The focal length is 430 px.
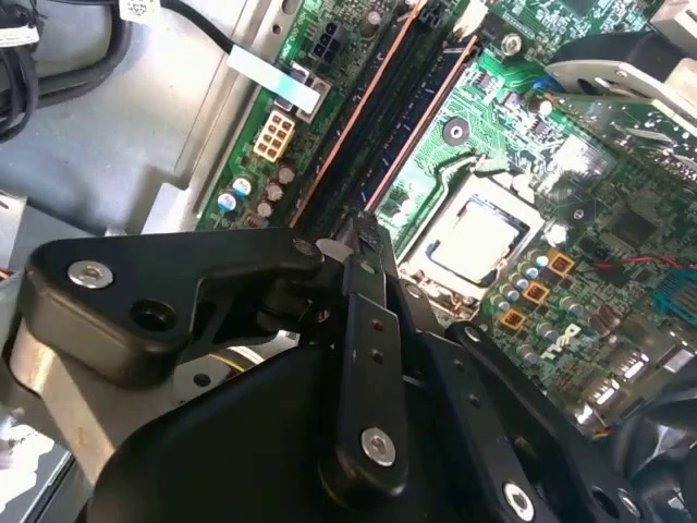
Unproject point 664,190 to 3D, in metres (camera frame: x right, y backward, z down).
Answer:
(0.153, -0.206, -0.034)

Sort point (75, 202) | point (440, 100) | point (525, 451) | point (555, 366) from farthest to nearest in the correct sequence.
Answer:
point (555, 366) → point (75, 202) → point (440, 100) → point (525, 451)

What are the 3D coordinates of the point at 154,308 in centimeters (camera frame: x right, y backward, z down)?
(-3.2, -7.2, 0.8)

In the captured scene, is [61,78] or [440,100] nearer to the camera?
[440,100]

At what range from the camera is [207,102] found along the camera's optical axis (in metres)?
0.194

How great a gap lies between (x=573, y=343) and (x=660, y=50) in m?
0.170

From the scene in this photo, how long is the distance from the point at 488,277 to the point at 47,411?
19.0cm

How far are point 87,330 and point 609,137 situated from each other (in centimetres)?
19.4

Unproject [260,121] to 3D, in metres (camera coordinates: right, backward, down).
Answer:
(-0.037, -0.182, -0.059)

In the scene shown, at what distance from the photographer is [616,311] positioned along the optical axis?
235 mm

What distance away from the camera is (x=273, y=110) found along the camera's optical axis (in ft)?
0.560

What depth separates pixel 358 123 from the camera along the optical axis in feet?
0.581

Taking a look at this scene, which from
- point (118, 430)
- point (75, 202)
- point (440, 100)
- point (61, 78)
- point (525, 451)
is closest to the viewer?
point (118, 430)

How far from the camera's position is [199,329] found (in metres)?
0.092

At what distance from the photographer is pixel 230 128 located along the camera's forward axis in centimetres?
19.3

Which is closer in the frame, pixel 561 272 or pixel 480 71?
pixel 480 71

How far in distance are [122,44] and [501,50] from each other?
0.156 metres

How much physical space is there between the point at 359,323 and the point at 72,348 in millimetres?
51

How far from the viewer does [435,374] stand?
0.288ft

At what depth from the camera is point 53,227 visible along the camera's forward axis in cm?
19.9

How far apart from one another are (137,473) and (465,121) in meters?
0.178

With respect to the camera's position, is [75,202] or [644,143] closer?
[644,143]

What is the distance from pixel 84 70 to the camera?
0.579 feet
